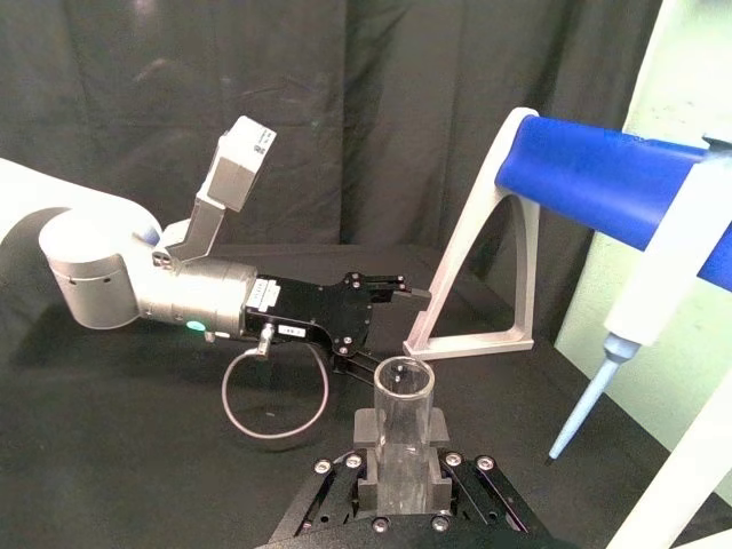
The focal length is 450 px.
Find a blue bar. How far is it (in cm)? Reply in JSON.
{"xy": [609, 180], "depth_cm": 32.5}
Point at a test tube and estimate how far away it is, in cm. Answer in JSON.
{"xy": [403, 378], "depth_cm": 14.0}
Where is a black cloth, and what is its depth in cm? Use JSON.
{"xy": [122, 454], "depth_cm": 35.6}
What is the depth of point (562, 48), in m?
0.739
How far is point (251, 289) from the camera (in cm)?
35.8
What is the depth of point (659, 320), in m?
0.256
